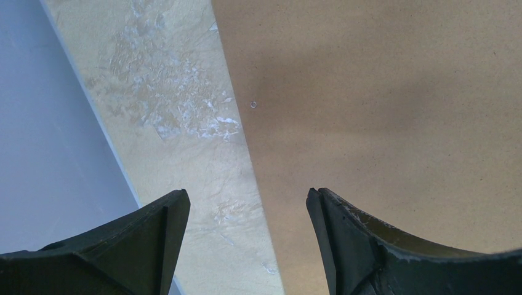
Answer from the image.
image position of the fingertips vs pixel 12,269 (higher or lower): Higher
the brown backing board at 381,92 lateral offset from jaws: Right 3.3 inches
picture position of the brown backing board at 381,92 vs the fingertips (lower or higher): Higher
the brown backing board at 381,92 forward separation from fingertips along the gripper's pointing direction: 2.5 inches
